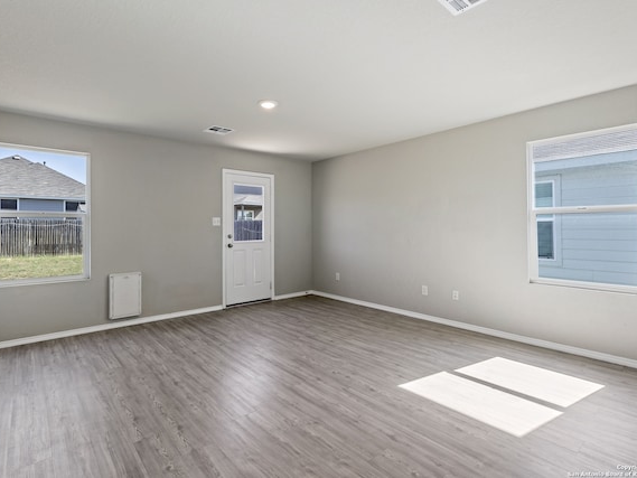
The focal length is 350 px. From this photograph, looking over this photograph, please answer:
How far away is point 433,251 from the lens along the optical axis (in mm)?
4727

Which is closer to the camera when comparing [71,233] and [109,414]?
[109,414]

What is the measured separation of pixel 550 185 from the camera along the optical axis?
377 centimetres

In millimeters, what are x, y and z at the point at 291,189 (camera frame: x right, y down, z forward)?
(-495, -891, 6247)

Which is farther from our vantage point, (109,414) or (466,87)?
(466,87)

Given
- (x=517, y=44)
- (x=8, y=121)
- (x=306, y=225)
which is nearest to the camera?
(x=517, y=44)

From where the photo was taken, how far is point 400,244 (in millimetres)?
5128

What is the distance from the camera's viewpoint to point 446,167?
15.0 feet

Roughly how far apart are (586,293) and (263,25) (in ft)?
12.3

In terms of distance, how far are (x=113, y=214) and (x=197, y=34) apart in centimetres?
291

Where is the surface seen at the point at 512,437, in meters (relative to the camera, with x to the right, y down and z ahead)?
(1.15, 1.18, 2.10)

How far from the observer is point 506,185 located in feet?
13.1

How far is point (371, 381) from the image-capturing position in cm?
285

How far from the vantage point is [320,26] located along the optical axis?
219 centimetres

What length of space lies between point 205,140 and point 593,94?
448 cm

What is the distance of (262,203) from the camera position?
5858 millimetres

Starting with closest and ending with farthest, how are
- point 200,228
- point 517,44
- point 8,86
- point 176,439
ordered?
1. point 176,439
2. point 517,44
3. point 8,86
4. point 200,228

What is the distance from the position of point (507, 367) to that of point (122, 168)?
4.82 metres

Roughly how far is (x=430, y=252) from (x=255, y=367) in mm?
2841

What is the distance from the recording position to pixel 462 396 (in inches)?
103

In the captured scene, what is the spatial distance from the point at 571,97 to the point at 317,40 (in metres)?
2.74

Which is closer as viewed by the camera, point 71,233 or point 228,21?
point 228,21

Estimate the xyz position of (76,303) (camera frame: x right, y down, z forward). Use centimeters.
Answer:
(-289, 78, 402)
